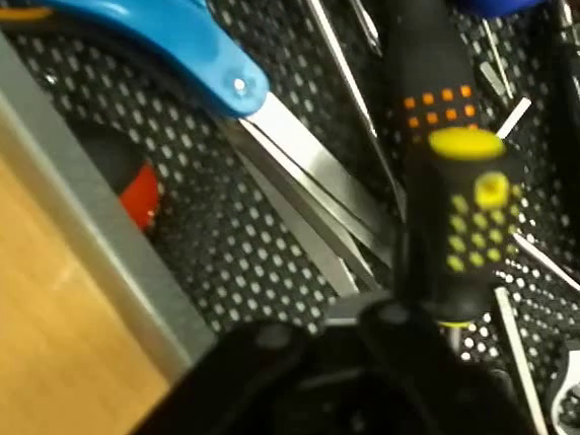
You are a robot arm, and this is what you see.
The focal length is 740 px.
[request] Quick one: depth of the surface at (x=356, y=394)?
a. 8 centimeters b. 4 centimeters c. 6 centimeters d. 12 centimeters
[reply] d.
[request] How far does the surface at (x=173, y=394) sit from the surface at (x=545, y=394)?
a. 60 centimeters b. 29 centimeters
[reply] b.
[request] Work out how far the surface at (x=545, y=394) is from the camera's viewpoint.
a. 54 centimeters b. 35 centimeters c. 23 centimeters
[reply] b.
[request] how far between the surface at (x=192, y=390) and the surface at (x=501, y=71)
a. 12 centimeters b. 26 centimeters c. 39 centimeters d. 18 centimeters
[reply] b.
[request] Please tell me the depth of the surface at (x=192, y=390) as seen from the camera.
a. 7 centimeters b. 15 centimeters c. 5 centimeters d. 10 centimeters
[reply] d.
[request] What is the depth value of the surface at (x=501, y=71)?
a. 16 centimeters b. 33 centimeters c. 66 centimeters d. 132 centimeters
[reply] b.
